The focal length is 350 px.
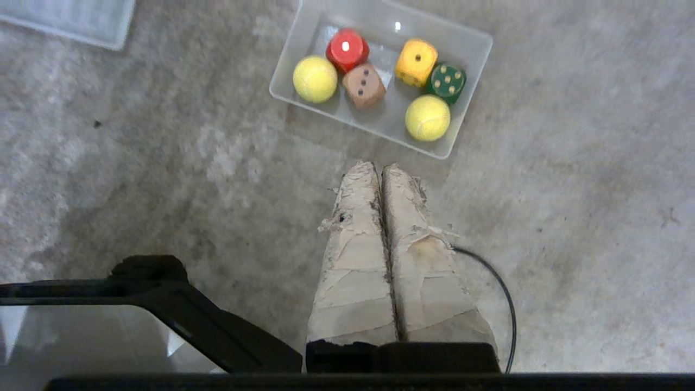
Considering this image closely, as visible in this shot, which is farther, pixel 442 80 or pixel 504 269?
pixel 504 269

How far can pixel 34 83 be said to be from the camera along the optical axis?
57.6cm

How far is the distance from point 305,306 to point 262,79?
1.217ft

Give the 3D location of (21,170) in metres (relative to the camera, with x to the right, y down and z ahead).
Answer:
(-0.551, -0.045, 0.582)

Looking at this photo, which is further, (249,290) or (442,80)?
(249,290)

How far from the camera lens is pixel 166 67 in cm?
56.2

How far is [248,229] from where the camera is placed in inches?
22.11

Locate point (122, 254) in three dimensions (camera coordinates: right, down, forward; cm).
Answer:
(-37.6, 9.7, 57.6)

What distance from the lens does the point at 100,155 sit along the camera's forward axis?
0.57 m

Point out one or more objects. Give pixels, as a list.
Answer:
- clear box [467, 41]

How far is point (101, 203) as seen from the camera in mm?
575

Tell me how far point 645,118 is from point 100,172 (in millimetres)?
876

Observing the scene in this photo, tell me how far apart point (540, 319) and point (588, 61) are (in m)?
0.41

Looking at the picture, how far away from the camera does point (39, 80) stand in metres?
0.58

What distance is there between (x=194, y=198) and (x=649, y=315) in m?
0.75

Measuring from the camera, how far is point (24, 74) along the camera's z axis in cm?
57.7

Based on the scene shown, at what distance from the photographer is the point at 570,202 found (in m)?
0.54
